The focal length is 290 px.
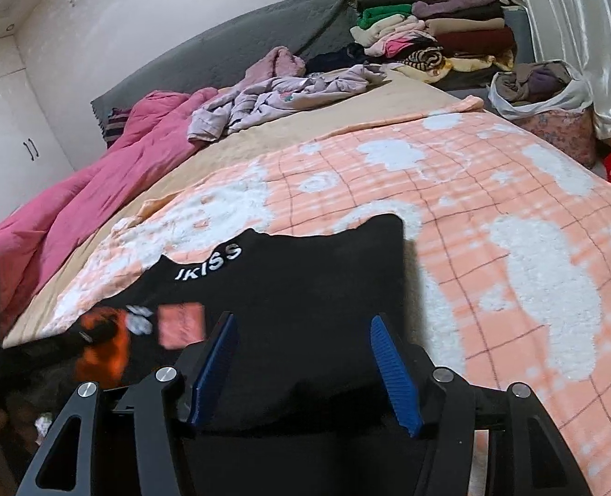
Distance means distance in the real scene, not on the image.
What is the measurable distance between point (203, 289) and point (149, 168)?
0.74 metres

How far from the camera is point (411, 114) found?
532 millimetres

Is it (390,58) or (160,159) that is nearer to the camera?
(160,159)

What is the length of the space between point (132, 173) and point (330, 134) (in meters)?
0.68

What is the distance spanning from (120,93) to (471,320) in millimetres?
2486

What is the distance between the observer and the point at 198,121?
2.899 feet

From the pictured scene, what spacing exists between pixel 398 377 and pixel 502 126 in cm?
51.7

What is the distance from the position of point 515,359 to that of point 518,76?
1448 mm

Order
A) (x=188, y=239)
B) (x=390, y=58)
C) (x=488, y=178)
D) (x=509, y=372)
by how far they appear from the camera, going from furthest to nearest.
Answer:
(x=390, y=58) → (x=188, y=239) → (x=488, y=178) → (x=509, y=372)

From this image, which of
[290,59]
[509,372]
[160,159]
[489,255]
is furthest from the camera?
[290,59]

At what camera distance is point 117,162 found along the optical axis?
847mm

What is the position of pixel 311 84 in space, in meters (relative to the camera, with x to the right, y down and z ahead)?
(0.020, -0.586, 0.897)

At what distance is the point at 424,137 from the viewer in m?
0.44

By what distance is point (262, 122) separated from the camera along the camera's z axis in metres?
0.87

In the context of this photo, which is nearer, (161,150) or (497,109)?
(161,150)

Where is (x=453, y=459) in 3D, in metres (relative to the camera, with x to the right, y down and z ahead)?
(0.032, 0.046, 0.043)

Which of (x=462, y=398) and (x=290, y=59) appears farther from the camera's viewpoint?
(x=290, y=59)

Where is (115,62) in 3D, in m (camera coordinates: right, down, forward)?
(-1.575, -1.548, 1.579)

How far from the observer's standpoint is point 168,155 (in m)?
0.86

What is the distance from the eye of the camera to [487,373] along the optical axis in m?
0.14

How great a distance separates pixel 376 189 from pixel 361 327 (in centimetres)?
21.6

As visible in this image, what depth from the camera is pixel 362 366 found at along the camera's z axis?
0.17 m

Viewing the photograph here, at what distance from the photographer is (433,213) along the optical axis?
0.925 ft
